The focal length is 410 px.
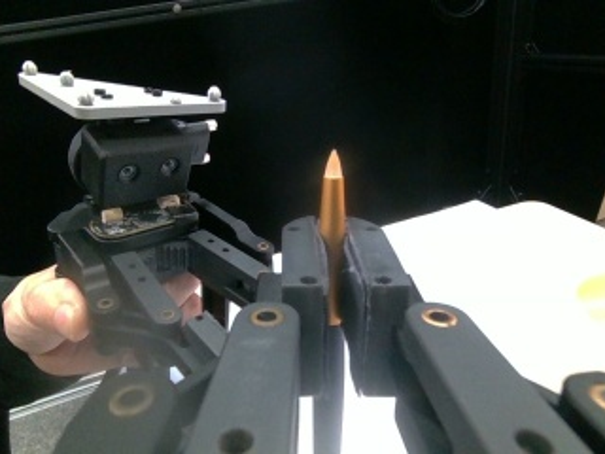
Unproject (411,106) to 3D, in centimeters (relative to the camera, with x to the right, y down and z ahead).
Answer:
(36.1, -39.9, 136.9)

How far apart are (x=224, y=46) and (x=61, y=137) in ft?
1.59

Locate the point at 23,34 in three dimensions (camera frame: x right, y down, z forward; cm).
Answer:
(-64.1, -44.2, 92.3)

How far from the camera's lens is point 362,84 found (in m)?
1.28

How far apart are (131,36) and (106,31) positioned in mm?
56

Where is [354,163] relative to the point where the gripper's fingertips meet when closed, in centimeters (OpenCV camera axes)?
(16.5, -21.7, 125.5)

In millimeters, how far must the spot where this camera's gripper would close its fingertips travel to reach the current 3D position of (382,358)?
39

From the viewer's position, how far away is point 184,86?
1099 mm

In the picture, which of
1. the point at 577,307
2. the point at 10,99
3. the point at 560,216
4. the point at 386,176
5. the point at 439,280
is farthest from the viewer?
the point at 386,176

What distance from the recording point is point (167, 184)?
0.19 meters

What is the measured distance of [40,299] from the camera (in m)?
0.16

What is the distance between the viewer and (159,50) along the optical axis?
3.438 ft

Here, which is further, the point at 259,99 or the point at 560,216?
the point at 259,99

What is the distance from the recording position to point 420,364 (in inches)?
2.51

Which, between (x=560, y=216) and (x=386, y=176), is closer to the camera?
(x=560, y=216)

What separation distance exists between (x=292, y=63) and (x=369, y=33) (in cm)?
26.2

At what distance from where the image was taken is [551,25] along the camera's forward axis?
121.0 centimetres

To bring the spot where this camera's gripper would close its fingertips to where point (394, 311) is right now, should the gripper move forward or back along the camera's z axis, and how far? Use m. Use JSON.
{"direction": "back", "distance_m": 0.034}

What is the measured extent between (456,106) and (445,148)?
5.75 inches

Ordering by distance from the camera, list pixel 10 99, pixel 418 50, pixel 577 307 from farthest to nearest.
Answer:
pixel 418 50
pixel 10 99
pixel 577 307

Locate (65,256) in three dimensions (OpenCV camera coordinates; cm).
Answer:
(-9.8, 1.2, 16.6)

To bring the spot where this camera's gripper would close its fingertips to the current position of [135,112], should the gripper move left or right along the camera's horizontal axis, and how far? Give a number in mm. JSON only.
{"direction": "left", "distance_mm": 74}

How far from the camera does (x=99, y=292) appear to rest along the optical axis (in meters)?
0.15

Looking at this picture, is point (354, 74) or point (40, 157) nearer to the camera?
point (40, 157)

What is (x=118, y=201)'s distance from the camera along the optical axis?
0.591 ft

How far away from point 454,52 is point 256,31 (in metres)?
0.68

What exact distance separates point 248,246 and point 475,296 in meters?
0.30
